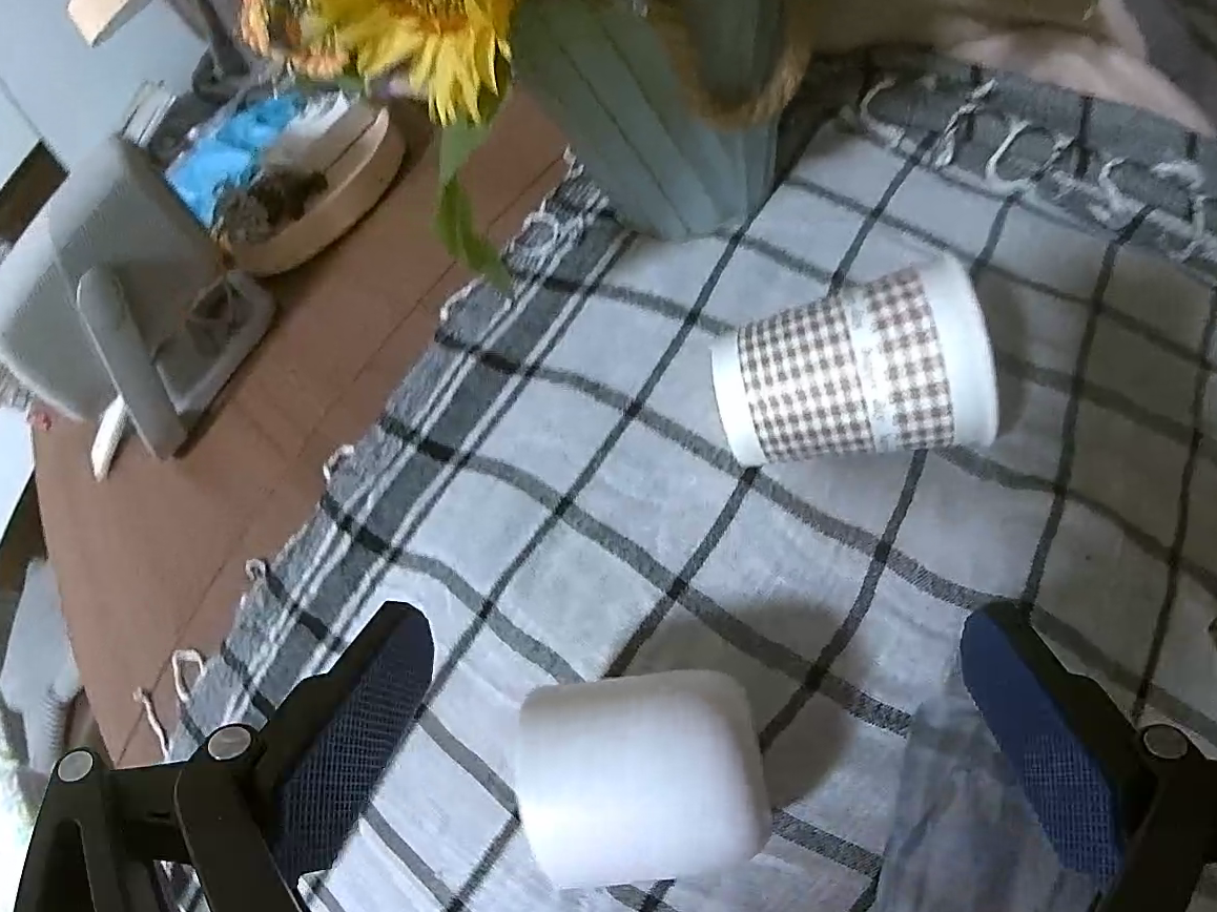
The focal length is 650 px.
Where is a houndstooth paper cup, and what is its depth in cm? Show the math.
Position in the image: (888, 361)
Endpoints: (722, 422), (990, 343)
Size in the image = sqrt((990 - 722)^2 + (422 - 343)^2) = 279 px
Actual size: about 9.4 cm
Depth = focal length * actual size / size in the image = 650 * 9.4 / 279 = 21.9 cm
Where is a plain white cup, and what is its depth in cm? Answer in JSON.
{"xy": [637, 774], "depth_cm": 15.2}
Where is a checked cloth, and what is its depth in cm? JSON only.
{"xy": [1215, 380], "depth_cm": 22.7}
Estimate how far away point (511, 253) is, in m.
0.355
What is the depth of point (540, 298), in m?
0.329
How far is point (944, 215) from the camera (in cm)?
30.4
